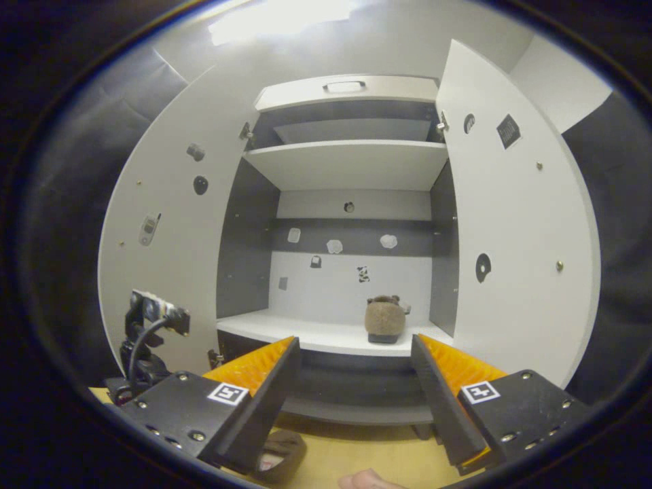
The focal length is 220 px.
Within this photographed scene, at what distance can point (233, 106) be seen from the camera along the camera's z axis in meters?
0.379

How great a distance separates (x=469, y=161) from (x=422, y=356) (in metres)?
0.313

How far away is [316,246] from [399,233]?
25.6cm

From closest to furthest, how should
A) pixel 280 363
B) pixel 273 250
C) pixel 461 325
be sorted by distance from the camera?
pixel 280 363
pixel 461 325
pixel 273 250

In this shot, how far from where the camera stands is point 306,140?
2.129ft

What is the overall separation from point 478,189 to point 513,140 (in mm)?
110

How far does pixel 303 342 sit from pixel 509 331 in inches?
12.57

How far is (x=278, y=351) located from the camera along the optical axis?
0.405ft

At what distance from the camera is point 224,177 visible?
1.386 ft

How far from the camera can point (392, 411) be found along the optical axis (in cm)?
31.4

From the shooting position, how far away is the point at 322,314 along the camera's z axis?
627mm

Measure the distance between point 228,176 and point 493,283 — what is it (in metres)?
0.528

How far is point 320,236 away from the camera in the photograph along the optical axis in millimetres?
675

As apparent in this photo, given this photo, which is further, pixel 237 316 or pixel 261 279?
pixel 261 279

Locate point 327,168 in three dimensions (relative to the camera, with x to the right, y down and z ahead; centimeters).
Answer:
(0.0, -22.8, 54.4)

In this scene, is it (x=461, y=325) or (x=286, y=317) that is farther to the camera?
(x=286, y=317)

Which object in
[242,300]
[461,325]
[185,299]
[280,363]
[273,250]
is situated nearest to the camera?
[280,363]

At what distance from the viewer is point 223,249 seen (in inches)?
17.83

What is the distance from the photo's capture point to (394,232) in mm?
621

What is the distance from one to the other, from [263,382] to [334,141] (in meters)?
0.488

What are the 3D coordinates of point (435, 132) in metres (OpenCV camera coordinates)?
(0.274, -0.342, 0.450)

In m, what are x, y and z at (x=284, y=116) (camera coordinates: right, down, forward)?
(-0.131, -0.412, 0.517)

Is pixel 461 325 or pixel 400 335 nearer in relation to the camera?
pixel 461 325
